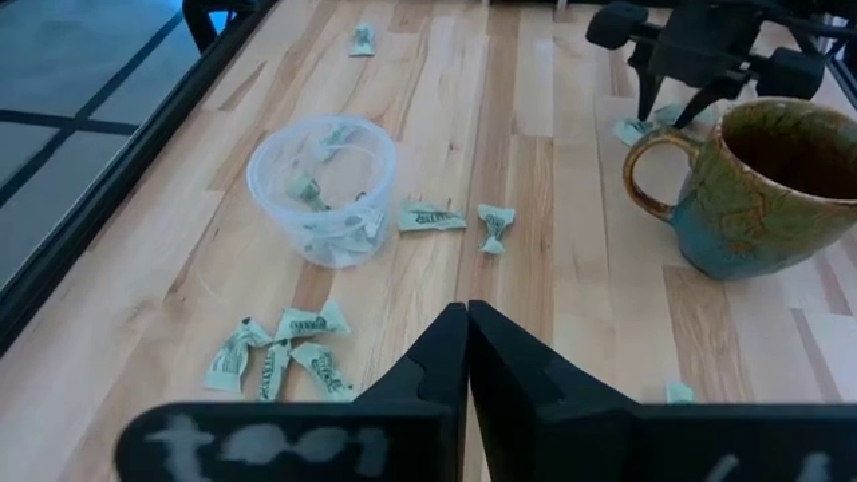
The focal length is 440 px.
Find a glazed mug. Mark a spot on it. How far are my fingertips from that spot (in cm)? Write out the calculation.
Where the fingertips would meet: pixel (471, 321), depth ≈ 11.0 cm
Glazed mug: pixel (763, 209), depth ≈ 26.2 cm
Forward = object depth - fingertip depth = 26.2 - 11.0 = 15.2 cm
Right of the fingertips ≈ 19.3 cm
Down from the fingertips ≈ -4.1 cm
Total distance = sqrt(forward^2 + right^2 + down^2) = sqrt(15.2^2 + 19.3^2 + (-4.1)^2) = 24.9 cm
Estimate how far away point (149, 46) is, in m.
2.175
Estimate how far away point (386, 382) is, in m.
0.066
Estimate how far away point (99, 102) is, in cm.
190.4
